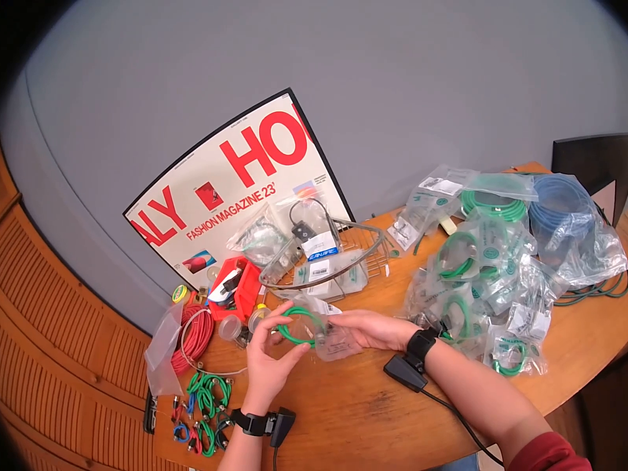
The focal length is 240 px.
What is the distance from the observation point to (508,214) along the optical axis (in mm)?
371

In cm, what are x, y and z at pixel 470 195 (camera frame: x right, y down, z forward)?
(34.8, -9.9, 46.0)

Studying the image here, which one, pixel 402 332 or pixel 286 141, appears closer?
pixel 402 332

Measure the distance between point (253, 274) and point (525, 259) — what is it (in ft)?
1.92

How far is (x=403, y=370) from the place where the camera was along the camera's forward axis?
0.969 feet

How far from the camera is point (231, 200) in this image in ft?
1.90

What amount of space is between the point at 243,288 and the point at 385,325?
360 millimetres

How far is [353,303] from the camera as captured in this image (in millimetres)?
480

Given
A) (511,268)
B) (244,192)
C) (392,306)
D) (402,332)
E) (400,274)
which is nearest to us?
(511,268)

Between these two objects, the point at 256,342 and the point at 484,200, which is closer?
the point at 256,342

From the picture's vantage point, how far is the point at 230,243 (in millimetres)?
558

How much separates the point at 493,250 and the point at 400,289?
0.720ft

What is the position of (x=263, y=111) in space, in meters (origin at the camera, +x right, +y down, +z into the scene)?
(-0.110, -0.261, 0.456)

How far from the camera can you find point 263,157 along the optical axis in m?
0.52

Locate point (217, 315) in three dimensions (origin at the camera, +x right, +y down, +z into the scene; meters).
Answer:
(-0.262, 0.207, 0.585)

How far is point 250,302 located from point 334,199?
1.071 feet

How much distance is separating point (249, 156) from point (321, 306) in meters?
0.36

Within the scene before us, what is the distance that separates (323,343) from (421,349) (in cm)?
14.4

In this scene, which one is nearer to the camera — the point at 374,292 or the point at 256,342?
the point at 256,342

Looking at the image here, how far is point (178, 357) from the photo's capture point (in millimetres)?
501

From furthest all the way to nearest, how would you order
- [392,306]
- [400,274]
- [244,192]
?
1. [244,192]
2. [400,274]
3. [392,306]

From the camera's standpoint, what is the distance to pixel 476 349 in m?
0.24

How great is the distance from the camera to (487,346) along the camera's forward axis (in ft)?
0.85
